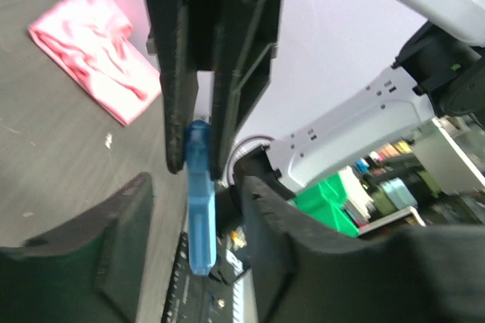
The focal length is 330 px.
How far back from the lens is the light blue pen at (200, 215)?
Answer: approximately 0.156 m
